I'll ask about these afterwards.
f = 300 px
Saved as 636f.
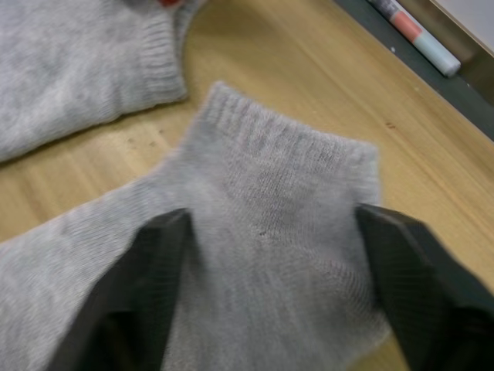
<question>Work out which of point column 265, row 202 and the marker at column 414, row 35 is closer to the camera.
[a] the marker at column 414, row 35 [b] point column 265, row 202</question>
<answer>b</answer>
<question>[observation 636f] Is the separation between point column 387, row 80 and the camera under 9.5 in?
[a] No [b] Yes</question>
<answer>b</answer>
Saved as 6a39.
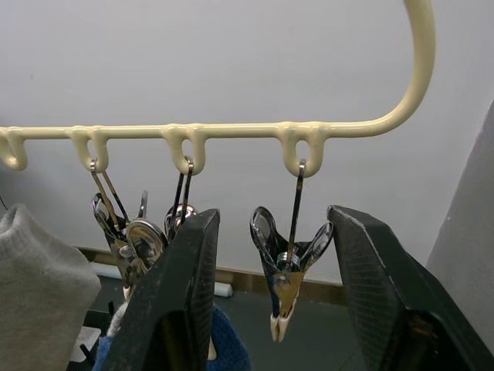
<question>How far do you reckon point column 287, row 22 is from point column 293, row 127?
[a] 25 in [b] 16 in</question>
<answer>a</answer>
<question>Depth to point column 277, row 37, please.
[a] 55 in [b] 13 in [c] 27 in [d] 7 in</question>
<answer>c</answer>
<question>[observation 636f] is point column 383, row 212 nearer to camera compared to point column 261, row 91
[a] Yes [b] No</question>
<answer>a</answer>
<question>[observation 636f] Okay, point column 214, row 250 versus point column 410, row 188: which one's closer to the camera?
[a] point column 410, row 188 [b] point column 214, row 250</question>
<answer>b</answer>
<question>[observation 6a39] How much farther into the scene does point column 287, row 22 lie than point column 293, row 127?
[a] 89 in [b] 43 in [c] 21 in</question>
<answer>c</answer>
